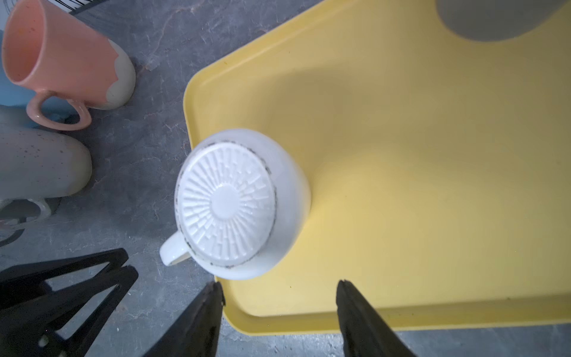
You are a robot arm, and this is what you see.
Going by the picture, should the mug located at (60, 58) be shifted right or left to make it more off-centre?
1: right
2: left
2: left
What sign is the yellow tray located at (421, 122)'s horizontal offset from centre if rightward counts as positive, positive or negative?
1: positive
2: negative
1: positive
